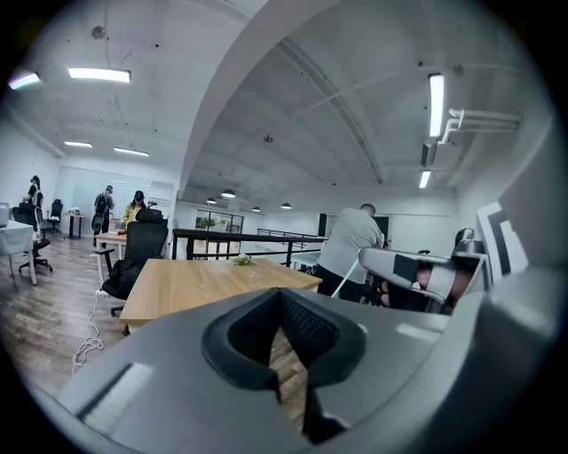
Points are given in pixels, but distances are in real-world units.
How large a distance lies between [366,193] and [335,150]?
2.846 m

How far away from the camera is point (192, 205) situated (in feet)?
20.384

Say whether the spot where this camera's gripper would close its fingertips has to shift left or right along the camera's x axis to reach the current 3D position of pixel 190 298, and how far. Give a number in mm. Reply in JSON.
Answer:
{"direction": "left", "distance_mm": 464}

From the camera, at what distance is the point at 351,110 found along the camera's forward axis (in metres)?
2.007

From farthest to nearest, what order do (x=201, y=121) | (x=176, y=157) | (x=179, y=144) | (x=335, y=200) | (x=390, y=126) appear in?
(x=335, y=200), (x=176, y=157), (x=179, y=144), (x=390, y=126), (x=201, y=121)

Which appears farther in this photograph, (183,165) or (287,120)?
(287,120)

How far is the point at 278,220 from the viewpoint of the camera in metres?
7.859

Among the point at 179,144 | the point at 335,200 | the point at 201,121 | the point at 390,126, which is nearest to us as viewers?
the point at 201,121

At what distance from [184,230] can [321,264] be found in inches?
54.77

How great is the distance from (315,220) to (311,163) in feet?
10.245

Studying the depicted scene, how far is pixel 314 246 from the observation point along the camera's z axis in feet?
16.451

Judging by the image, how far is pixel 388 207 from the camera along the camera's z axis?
471.0cm

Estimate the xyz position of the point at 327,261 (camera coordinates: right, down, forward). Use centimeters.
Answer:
(43.0, 34.4, 124.3)

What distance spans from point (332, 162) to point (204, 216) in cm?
665.3

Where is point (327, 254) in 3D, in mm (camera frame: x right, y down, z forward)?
(437, 288, 1270)

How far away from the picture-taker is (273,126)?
10.036ft

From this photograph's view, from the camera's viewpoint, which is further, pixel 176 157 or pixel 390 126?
pixel 176 157

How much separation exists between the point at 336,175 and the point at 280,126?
11.239ft

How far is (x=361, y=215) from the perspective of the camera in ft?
3.848

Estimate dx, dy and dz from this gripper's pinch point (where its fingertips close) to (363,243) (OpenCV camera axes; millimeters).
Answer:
(717, 105, 984)

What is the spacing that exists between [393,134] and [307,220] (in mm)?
5461

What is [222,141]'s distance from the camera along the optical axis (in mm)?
3726

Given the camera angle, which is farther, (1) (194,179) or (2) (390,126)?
(1) (194,179)

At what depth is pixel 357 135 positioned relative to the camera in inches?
103.26

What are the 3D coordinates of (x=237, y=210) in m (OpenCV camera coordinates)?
(-2.576, -0.872, 7.364)

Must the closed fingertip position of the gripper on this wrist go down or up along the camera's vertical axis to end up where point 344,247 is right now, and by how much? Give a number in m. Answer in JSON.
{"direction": "down", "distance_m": 0.150}

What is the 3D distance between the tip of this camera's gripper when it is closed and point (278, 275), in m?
1.045
